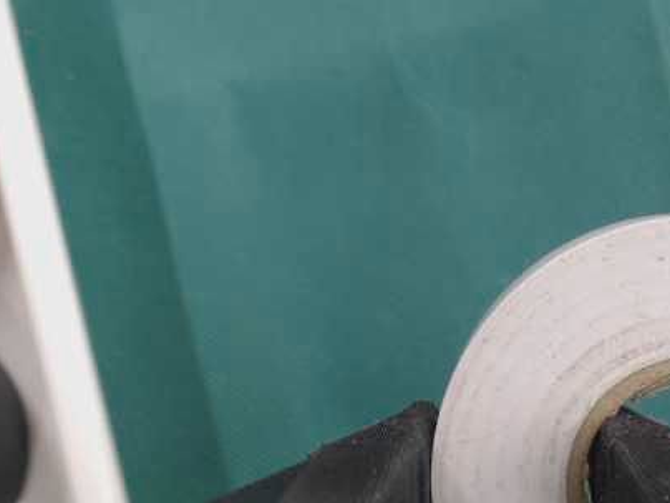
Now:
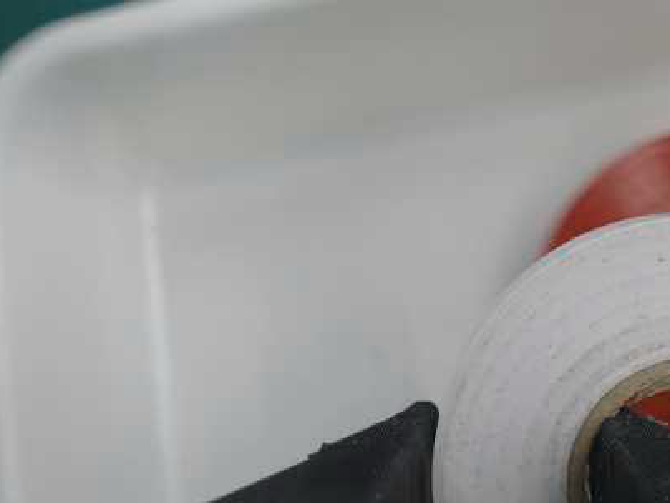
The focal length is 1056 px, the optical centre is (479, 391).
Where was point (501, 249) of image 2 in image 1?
out of view
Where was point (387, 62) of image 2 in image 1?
out of view
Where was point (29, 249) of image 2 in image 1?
out of view
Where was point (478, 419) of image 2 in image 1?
moved
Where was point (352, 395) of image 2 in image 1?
out of view
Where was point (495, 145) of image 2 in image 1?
out of view
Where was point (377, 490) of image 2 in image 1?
on the gripper
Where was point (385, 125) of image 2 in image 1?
out of view
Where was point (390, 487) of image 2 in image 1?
on the gripper
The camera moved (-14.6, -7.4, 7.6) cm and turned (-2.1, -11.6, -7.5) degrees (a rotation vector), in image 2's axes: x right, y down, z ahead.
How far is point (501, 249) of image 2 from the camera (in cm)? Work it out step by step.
Same point in image 1: out of view, so can't triangulate
Estimated depth ≈ 24.2 cm
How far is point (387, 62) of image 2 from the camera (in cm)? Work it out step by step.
Same point in image 1: out of view, so can't triangulate
Estimated depth ≈ 23.3 cm
